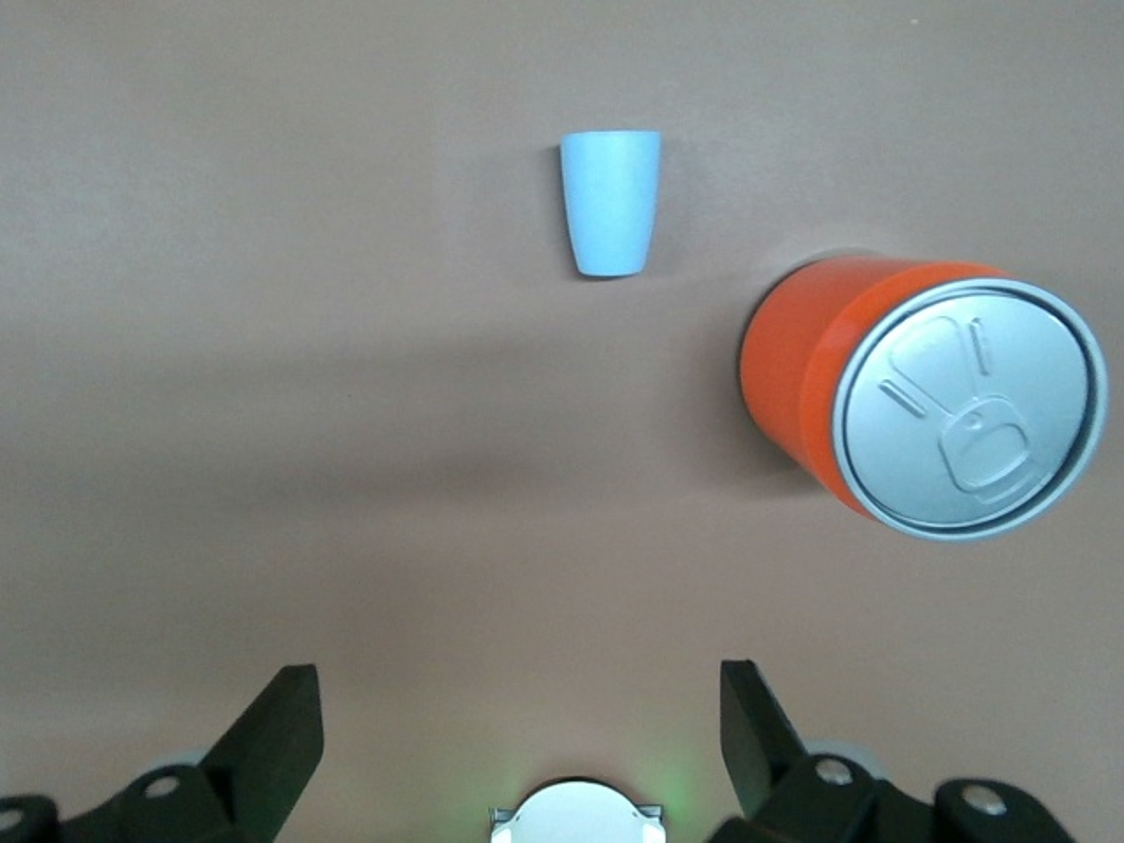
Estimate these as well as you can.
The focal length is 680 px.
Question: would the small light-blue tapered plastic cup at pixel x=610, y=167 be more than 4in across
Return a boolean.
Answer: False

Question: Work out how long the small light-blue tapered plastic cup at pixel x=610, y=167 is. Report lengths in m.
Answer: Somewhere around 0.11m.

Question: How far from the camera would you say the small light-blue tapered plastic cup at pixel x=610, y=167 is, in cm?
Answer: 51cm or so.

